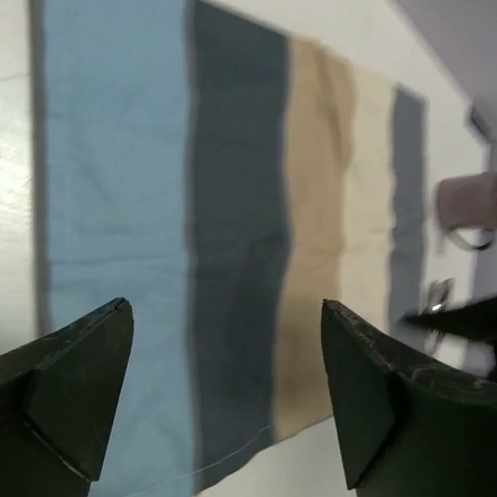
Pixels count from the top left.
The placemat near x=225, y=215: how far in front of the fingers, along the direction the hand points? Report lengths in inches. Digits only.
7.3
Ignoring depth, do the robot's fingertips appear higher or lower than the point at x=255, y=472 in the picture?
higher
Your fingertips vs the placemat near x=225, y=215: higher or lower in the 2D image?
lower
